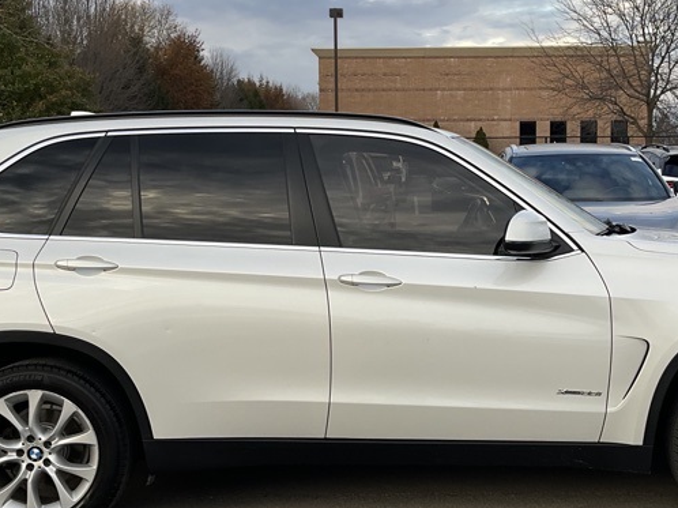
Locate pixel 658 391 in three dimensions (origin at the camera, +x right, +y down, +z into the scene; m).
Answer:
(1.33, 0.57, 4.19)

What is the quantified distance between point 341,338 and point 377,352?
162mm

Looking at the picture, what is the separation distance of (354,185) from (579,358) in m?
1.21

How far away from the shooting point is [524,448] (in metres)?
4.27

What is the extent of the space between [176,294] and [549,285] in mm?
1552

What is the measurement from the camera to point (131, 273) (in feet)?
14.3

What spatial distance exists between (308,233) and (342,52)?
54.6m

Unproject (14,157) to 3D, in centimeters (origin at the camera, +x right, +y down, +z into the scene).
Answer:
(-144, -43, 466)

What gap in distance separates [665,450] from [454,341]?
1.11 meters

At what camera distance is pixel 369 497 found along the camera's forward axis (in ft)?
16.3

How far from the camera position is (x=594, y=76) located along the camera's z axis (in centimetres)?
3394

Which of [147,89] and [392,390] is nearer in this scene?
[392,390]

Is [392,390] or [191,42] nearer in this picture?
[392,390]

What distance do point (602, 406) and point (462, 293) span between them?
751 mm

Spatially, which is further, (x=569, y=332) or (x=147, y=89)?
(x=147, y=89)

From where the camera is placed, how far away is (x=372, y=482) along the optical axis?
5.18 m

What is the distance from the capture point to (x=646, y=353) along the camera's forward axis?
4170 mm

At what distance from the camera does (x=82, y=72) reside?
3318 cm

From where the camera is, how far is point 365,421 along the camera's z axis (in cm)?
430

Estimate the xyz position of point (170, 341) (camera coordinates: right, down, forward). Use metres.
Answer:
(-0.69, 0.36, 4.31)

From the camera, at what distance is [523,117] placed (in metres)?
56.8
